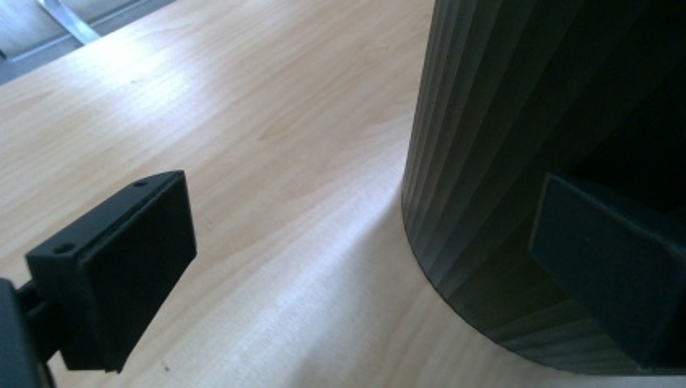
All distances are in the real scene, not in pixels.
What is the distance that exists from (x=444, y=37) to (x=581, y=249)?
7.4cm

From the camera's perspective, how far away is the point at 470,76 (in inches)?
3.92

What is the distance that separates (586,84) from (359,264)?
165 mm

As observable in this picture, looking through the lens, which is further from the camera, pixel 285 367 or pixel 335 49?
pixel 335 49

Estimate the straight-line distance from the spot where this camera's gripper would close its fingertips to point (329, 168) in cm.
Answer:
15.1

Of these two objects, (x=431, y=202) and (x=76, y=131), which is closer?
(x=431, y=202)

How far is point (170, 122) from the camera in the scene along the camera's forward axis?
28.0 centimetres

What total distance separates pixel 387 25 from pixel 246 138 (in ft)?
0.628

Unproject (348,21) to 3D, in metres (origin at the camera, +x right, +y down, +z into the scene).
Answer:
(0.006, -0.174, 0.353)

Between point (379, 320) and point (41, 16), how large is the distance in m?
1.828

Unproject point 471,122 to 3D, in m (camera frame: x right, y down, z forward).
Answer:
(0.039, -0.022, 0.106)

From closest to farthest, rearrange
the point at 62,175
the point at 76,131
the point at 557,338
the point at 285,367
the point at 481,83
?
the point at 481,83
the point at 557,338
the point at 285,367
the point at 62,175
the point at 76,131

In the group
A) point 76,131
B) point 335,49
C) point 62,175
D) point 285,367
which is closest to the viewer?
point 285,367

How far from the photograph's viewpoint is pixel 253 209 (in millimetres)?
239

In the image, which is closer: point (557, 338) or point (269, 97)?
point (557, 338)

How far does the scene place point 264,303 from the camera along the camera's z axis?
20.6cm

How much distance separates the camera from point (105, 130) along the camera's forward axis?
0.275 meters

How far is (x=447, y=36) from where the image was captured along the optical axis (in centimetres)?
10.7

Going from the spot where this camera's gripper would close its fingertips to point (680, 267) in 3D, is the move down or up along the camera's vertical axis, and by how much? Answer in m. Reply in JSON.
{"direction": "down", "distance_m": 0.016}

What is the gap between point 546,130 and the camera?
3.36 inches

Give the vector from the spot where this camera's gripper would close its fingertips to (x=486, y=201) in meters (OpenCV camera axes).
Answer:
(0.045, 0.007, 0.014)

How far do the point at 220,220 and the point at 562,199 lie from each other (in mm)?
204

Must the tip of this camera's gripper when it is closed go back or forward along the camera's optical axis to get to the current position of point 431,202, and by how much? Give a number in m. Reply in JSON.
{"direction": "forward", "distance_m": 0.065}

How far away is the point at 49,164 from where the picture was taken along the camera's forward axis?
0.257 metres

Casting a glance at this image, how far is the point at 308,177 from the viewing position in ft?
0.829

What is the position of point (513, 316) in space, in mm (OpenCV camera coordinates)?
(79, 57, 162)

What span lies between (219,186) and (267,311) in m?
0.097
